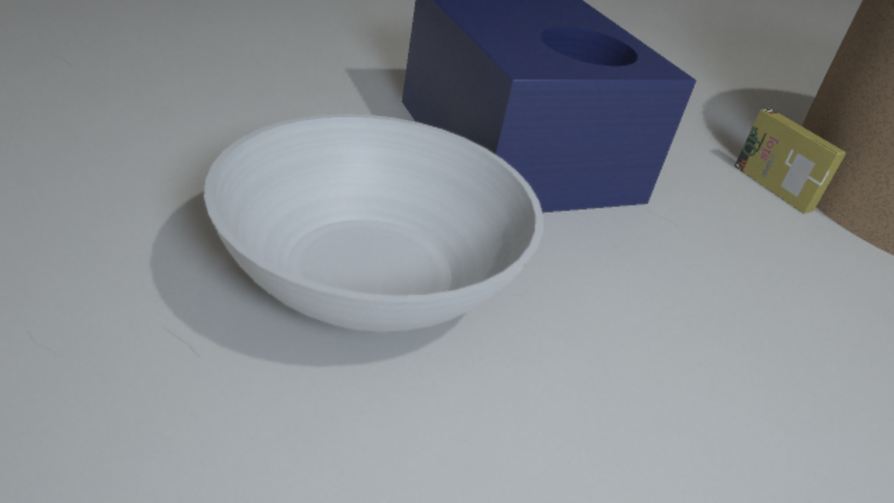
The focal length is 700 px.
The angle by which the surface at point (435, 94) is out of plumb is 0 deg.
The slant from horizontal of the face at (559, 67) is 0 deg.
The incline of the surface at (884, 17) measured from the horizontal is 90 deg.
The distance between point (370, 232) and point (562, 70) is 0.111m.
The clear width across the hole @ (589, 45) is 0.049m.
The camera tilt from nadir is 54 deg.
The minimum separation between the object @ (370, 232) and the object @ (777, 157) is 0.190m.
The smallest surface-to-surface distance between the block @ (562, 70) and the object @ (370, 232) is 0.010m.
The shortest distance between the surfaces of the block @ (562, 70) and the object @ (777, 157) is 0.084m.
